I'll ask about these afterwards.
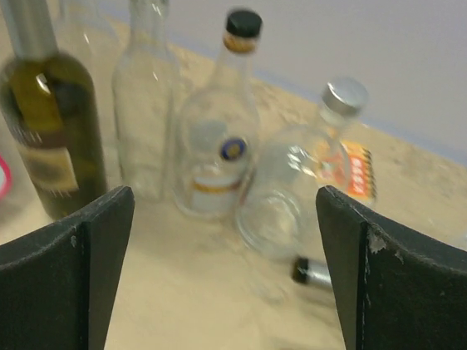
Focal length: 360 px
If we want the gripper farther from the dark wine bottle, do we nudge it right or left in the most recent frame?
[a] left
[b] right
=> b
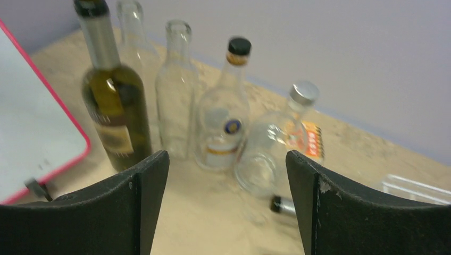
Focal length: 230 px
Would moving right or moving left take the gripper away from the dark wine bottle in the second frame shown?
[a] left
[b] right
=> b
